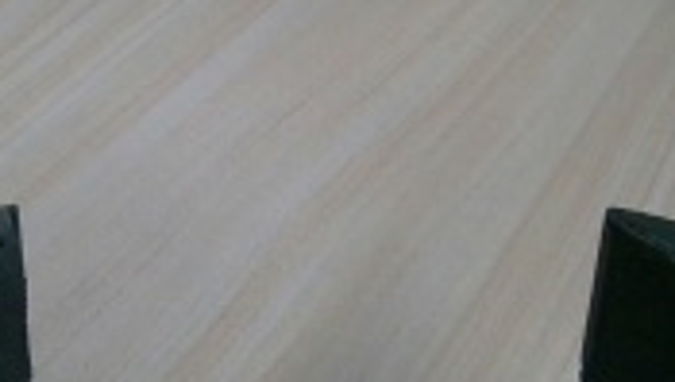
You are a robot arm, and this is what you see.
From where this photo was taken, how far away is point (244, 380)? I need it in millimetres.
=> 157 millimetres
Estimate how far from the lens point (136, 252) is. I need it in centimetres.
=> 16.6 centimetres
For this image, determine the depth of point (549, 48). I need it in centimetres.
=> 23.7 centimetres
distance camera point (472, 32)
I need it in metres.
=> 0.233 metres
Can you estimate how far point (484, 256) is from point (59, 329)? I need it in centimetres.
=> 9.2 centimetres
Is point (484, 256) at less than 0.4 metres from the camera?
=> Yes
